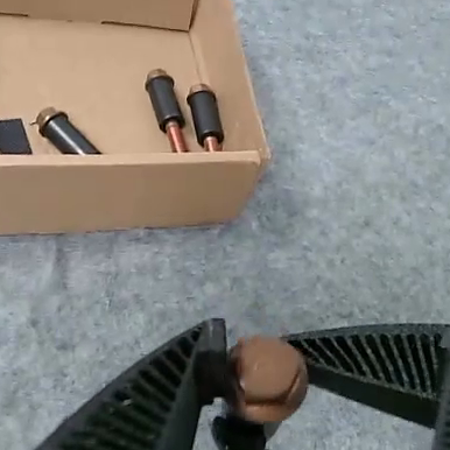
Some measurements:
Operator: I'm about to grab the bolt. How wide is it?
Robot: ~18 millimeters.
